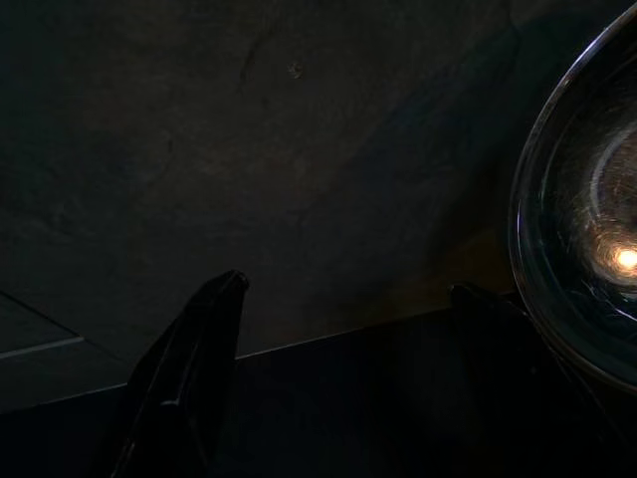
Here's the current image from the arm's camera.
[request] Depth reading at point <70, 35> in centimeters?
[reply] Close to 16.3 cm.
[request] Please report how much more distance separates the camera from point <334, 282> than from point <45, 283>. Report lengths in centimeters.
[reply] Approximately 8.6 cm.
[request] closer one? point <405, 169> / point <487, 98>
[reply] That's point <487, 98>.
